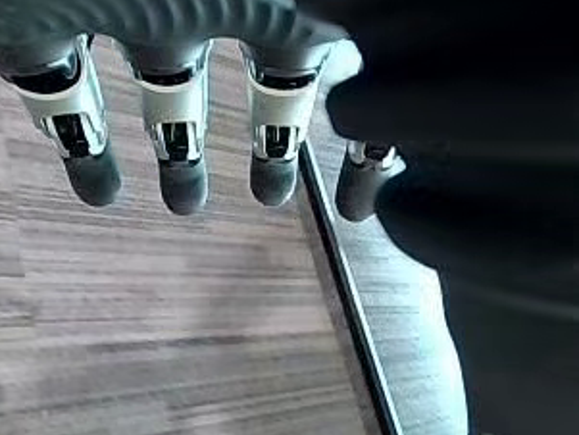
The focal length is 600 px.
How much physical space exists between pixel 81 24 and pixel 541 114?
0.249ft

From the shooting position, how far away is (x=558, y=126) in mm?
53

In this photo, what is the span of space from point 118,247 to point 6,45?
0.67 m

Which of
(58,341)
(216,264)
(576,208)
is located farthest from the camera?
(216,264)

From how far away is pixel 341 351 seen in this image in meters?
0.97

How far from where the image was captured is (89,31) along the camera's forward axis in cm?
10.5

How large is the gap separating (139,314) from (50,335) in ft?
0.41

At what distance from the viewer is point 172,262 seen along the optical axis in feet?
2.64

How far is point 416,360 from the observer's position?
1058 mm

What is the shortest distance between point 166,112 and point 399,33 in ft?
0.39

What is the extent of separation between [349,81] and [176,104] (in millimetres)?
106

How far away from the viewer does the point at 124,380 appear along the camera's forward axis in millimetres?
665

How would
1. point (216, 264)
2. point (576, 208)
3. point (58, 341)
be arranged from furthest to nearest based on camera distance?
point (216, 264), point (58, 341), point (576, 208)

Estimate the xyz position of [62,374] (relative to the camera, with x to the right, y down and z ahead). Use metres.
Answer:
(-0.246, 0.168, 0.613)

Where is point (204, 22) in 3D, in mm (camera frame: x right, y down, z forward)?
(-14, -30, 102)

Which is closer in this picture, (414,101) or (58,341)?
(414,101)

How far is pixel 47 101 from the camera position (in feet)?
0.48

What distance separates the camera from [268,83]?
16.8 centimetres

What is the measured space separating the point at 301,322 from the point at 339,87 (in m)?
0.88

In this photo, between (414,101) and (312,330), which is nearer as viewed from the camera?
(414,101)

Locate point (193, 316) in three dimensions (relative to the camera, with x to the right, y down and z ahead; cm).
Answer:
(-12.8, 13.1, 78.6)

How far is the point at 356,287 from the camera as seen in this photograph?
103.8 centimetres

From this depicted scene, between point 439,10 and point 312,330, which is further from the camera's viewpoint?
point 312,330
